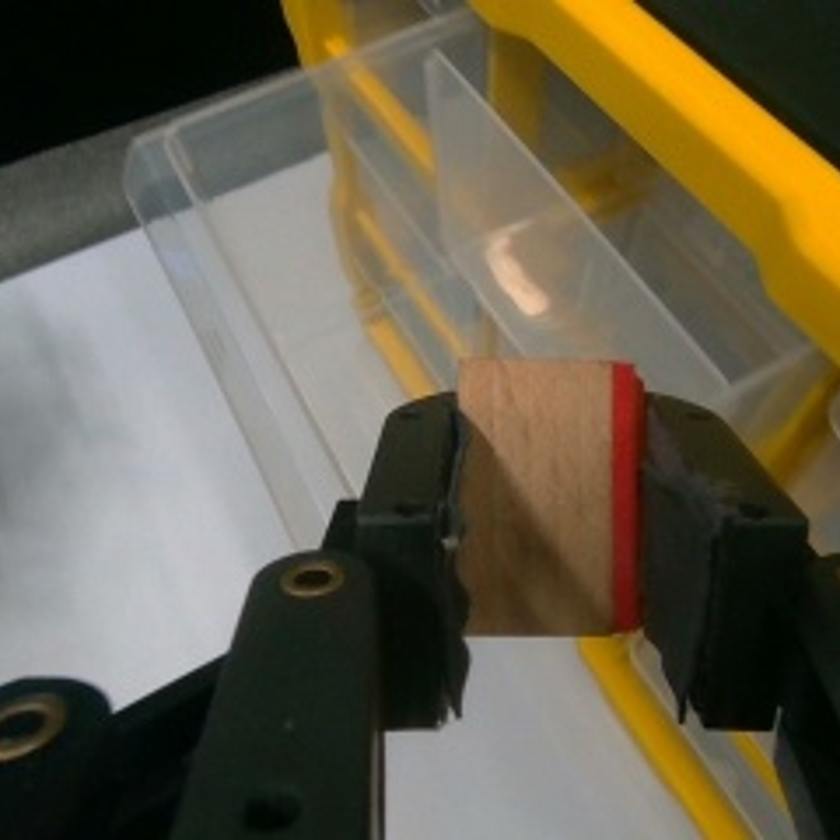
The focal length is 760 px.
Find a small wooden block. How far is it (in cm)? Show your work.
Location: (547, 411)
Endpoints: (549, 362), (549, 631)
Size in the image = 631 − 362 = 269 px
Actual size ≈ 3.4 cm
Depth = focal length × actual size ÷ size in the image = 760 × 3.4 ÷ 269 = 9.6 cm
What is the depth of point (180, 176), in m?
0.164
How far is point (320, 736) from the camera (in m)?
0.052
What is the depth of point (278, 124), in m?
0.179
